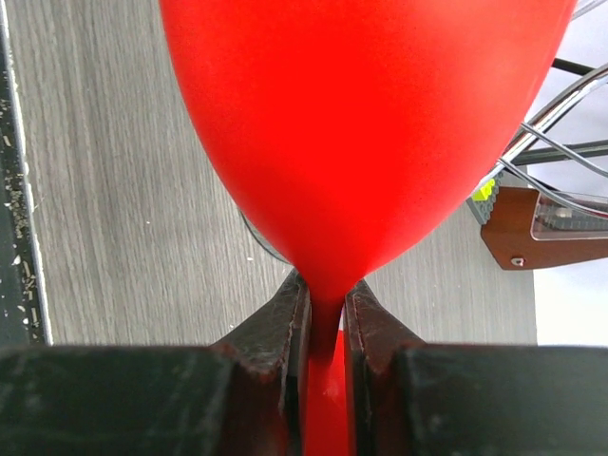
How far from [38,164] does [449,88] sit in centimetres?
22.4

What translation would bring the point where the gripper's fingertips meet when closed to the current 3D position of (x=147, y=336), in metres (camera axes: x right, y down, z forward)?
(-0.105, 0.050, 0.111)

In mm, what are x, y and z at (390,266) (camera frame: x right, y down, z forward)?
(91, 40, 423)

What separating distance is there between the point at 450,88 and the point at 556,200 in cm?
53.6

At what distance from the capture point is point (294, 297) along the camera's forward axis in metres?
0.11

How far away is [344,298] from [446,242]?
0.42 m

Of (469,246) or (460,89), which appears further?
(469,246)

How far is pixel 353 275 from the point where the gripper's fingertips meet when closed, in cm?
4.3

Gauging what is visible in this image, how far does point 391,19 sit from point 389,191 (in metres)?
0.03

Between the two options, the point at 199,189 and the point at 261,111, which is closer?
the point at 261,111

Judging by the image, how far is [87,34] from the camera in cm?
24.2

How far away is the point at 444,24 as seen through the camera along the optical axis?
0.224ft

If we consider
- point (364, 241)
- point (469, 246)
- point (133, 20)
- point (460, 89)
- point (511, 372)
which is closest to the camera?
point (511, 372)

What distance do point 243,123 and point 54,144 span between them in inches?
7.53

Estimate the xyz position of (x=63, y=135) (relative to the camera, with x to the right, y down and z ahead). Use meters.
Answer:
(-0.130, -0.050, 0.233)

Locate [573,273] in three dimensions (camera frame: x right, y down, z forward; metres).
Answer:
(0.465, 0.078, 0.670)

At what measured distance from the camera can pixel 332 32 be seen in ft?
0.23

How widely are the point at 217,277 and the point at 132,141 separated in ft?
0.34

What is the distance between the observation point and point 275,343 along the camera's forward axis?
7.9 centimetres

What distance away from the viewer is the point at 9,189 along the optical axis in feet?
0.71

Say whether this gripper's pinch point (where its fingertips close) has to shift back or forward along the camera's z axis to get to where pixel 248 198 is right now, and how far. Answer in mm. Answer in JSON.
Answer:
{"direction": "back", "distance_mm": 53}

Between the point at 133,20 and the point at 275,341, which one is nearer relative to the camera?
the point at 275,341

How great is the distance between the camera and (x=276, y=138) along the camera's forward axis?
0.08m

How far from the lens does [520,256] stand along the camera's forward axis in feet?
1.83

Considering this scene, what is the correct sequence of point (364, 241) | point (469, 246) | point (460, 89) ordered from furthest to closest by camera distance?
1. point (469, 246)
2. point (364, 241)
3. point (460, 89)

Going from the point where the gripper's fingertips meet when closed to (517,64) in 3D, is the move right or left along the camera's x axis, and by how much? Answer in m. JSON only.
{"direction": "right", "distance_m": 0.032}

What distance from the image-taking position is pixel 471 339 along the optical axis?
1.760ft
